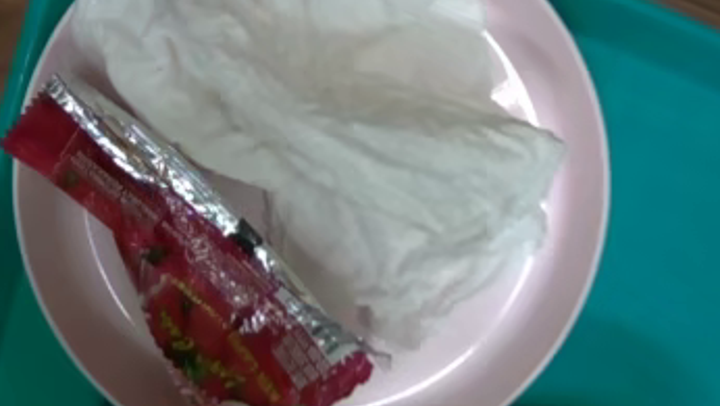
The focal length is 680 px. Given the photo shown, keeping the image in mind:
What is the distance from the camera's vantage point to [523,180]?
0.197 metres

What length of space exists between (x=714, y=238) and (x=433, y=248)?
0.354 ft

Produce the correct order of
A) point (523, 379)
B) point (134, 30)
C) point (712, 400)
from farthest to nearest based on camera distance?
point (712, 400) → point (523, 379) → point (134, 30)

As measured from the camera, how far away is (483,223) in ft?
0.704

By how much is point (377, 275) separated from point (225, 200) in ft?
0.186

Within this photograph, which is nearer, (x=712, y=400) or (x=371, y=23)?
(x=371, y=23)

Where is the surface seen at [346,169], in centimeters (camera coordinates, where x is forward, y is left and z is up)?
(19.3, 0.4, 0.9)

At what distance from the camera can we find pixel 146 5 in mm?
183

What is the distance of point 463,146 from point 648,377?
0.439 ft

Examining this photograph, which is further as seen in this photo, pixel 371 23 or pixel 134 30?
pixel 371 23

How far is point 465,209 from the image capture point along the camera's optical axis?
0.207 meters

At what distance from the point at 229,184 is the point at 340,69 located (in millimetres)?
53

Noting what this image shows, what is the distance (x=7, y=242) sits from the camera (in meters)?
0.222

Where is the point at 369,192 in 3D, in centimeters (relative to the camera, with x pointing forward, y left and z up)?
(20.1, -0.3, 0.3)

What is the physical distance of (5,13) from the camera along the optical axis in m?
0.220

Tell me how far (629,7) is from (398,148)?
0.097 metres

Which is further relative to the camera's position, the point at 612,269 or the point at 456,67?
the point at 612,269

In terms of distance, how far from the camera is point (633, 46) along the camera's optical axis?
0.234m

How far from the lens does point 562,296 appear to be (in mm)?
227

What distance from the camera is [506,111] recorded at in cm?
22.5

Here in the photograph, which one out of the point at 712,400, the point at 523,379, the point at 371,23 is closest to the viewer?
the point at 371,23

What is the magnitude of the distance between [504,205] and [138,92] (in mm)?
111

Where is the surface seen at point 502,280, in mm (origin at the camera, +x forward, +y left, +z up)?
(236, -50, -27)
